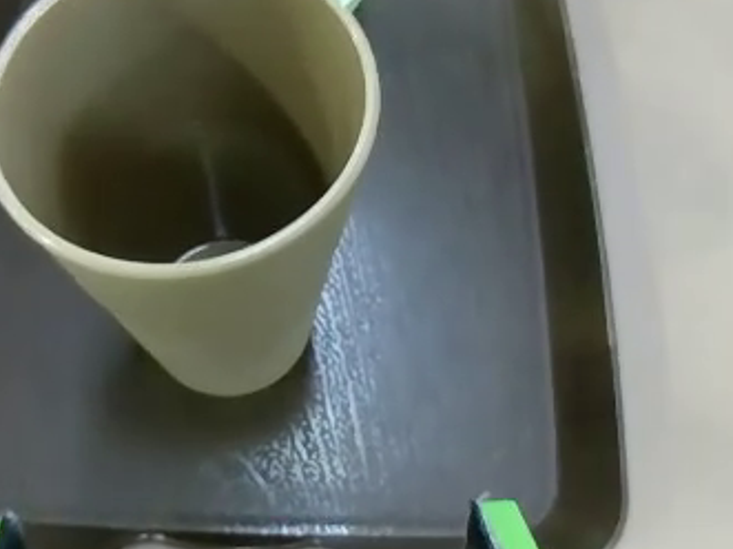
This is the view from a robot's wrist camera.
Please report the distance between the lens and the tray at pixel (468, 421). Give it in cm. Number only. 31.1
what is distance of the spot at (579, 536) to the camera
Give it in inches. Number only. 11.1
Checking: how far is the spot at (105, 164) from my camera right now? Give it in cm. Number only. 22.7
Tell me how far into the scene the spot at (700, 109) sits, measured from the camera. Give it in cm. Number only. 38.6
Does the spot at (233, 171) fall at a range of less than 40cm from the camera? Yes.
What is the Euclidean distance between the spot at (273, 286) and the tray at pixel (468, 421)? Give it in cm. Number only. 15.6
